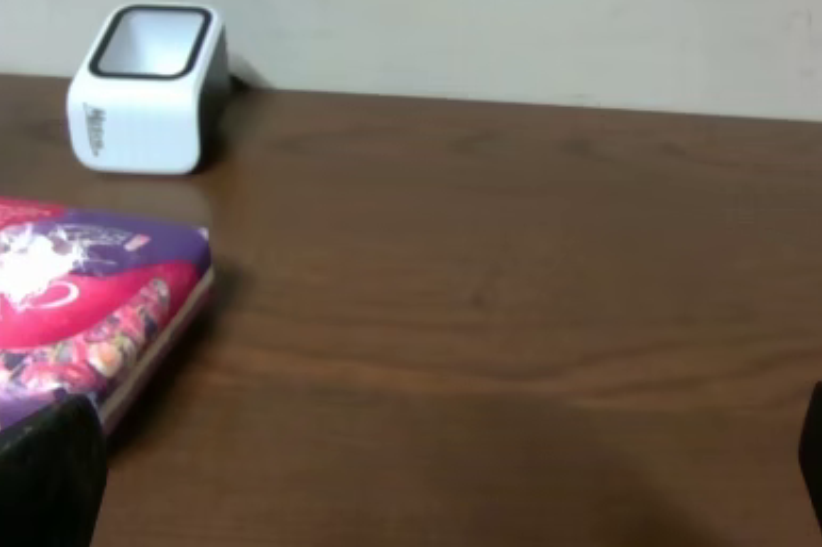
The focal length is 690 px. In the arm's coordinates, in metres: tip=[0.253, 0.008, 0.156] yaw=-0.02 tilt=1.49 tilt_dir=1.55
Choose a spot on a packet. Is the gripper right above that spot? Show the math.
Packet: at (24, 307)
Where the gripper would land: below the image
Error right in the image ≈ -0.165 m
Error up in the image ≈ 0.153 m
Image right, in the arm's axes = (cos(yaw), sin(yaw)) = (cos(-0.02), sin(-0.02)) = (1.000, -0.020)
Image up, in the arm's axes = (-sin(yaw), cos(yaw)) = (0.020, 1.000)
Move = error right × image right + error up × image up = -0.165 × (1.000, -0.020) + 0.153 × (0.020, 1.000) = (-0.162, 0.156) m
New position = tip + move = (0.253, 0.008) + (-0.162, 0.156) = (0.091, 0.164) m
Distance to move = √((-0.162)² + 0.156²) = 0.225 m
Lined up (within 0.02 m)? 0.225 ≥ 0.02, so no
